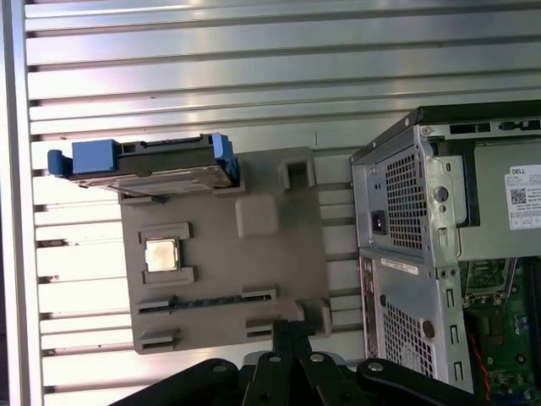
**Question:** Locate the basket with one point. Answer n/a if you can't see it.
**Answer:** n/a

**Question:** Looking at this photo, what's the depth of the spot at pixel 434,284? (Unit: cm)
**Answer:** 20.8 centimetres.

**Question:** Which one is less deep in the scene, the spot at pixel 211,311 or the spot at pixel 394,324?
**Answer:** The spot at pixel 394,324.

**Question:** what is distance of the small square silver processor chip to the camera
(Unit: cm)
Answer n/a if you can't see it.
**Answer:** 35.2 centimetres.

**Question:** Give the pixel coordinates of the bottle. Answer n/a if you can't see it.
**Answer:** n/a

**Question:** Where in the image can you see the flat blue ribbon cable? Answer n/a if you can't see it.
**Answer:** n/a

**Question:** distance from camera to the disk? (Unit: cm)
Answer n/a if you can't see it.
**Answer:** 22.1 centimetres.

